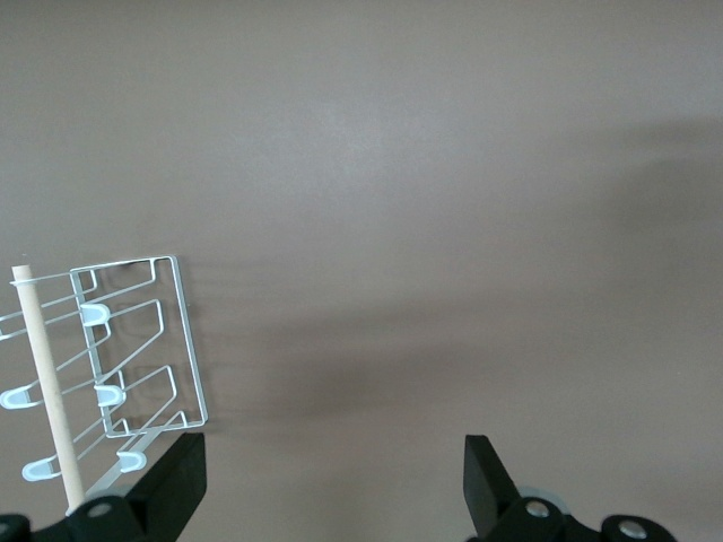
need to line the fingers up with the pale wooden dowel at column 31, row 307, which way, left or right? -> Pretty sure it's left.
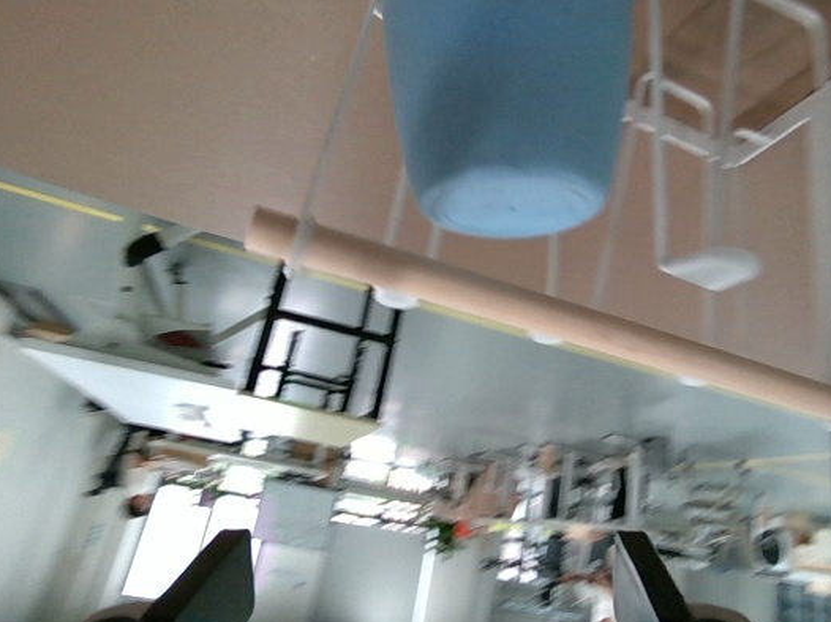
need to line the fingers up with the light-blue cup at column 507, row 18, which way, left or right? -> Pretty sure it's right.
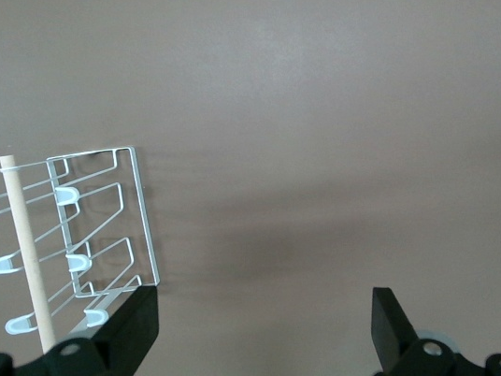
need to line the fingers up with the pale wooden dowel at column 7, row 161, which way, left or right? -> Pretty sure it's left.
